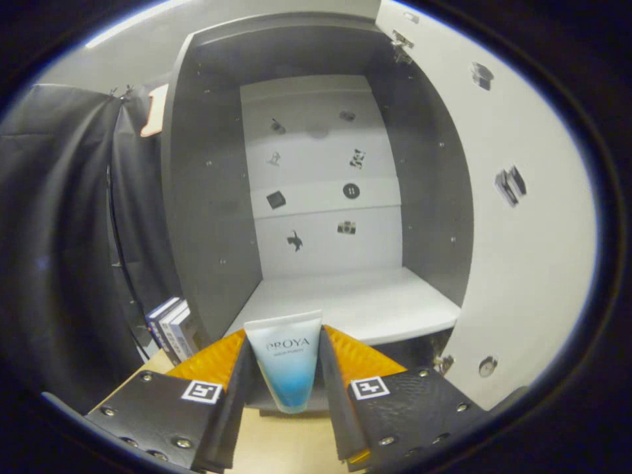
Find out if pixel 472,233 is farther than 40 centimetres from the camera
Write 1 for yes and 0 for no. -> 0
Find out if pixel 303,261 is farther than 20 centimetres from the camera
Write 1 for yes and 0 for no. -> 1
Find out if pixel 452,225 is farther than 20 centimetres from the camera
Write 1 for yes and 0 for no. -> 1
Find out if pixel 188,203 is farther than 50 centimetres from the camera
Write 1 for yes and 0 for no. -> 0
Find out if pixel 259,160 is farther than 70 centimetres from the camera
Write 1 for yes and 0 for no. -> 0
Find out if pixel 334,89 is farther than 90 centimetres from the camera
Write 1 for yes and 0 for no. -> 0
